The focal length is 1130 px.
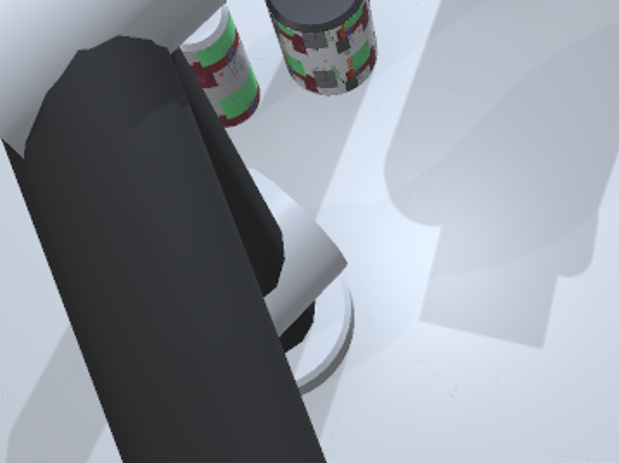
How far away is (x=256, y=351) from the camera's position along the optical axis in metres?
0.403

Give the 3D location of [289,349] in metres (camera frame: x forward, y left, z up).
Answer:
(0.787, 0.014, -0.082)

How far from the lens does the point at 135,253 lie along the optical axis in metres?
0.391

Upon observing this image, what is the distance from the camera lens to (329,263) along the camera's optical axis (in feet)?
2.274

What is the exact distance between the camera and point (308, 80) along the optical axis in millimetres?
864

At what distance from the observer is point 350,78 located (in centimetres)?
86.3

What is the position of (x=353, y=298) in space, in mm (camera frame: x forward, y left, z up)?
(831, -33, -49)

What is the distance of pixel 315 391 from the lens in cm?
81.2

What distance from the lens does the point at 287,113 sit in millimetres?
887

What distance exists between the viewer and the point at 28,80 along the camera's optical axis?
388mm
